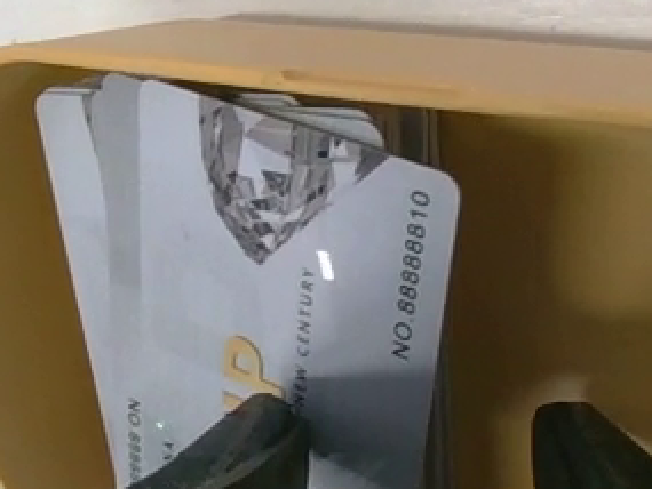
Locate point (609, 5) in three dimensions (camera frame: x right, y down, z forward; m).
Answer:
(0.040, -0.034, 0.137)

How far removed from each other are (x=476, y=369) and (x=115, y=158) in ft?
0.222

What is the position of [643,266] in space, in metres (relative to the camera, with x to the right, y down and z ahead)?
(0.048, 0.003, 0.143)

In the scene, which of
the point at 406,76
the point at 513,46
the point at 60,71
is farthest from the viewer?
the point at 60,71

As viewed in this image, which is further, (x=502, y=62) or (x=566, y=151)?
(x=566, y=151)

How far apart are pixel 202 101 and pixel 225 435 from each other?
44 millimetres

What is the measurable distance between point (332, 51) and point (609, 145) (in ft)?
0.141

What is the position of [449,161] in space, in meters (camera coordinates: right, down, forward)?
(0.020, -0.013, 0.157)

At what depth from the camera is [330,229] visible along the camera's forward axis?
12.7 centimetres

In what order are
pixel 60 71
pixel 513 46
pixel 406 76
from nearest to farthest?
pixel 406 76 → pixel 513 46 → pixel 60 71

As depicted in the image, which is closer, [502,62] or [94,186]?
[502,62]

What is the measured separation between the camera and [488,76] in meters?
0.111

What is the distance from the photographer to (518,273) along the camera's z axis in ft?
0.512

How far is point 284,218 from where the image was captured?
131 millimetres

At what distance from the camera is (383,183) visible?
0.121 m

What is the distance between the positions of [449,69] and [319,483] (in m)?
0.065

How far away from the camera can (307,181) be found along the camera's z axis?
12.7 cm

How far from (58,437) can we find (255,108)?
0.093m

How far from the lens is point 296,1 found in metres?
0.169

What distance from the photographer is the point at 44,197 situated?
0.599 feet

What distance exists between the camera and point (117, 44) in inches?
5.48

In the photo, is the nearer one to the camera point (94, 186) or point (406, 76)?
point (406, 76)

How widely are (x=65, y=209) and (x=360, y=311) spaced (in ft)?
0.196
